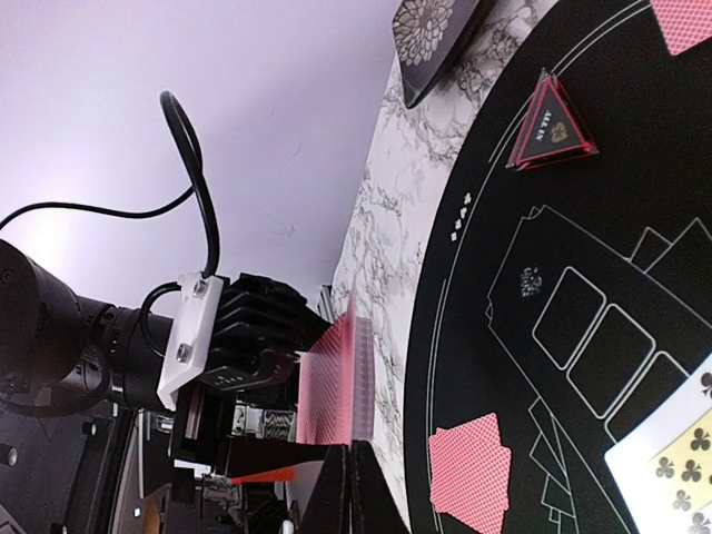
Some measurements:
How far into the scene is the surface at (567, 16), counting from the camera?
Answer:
177 millimeters
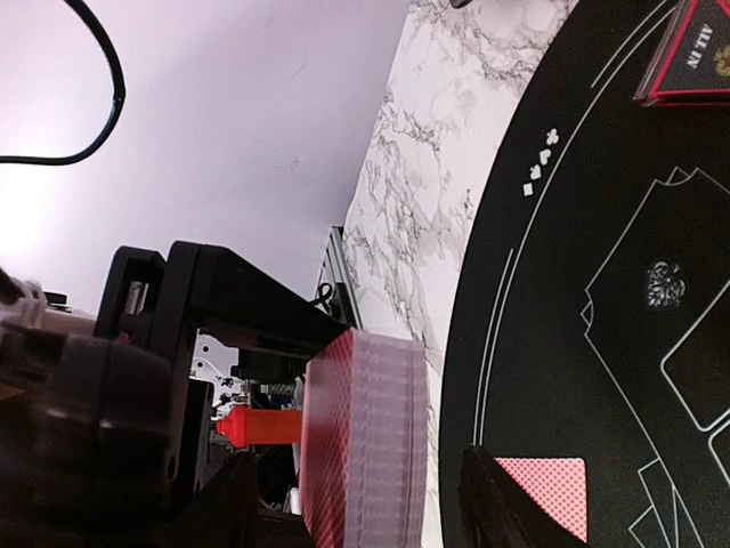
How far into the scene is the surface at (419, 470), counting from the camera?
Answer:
79 millimeters
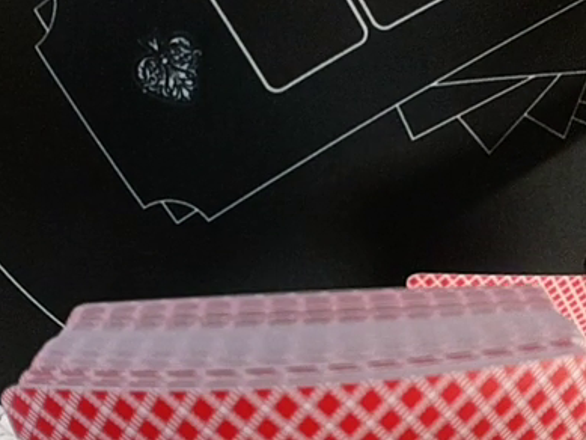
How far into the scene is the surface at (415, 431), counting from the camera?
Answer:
45 millimeters
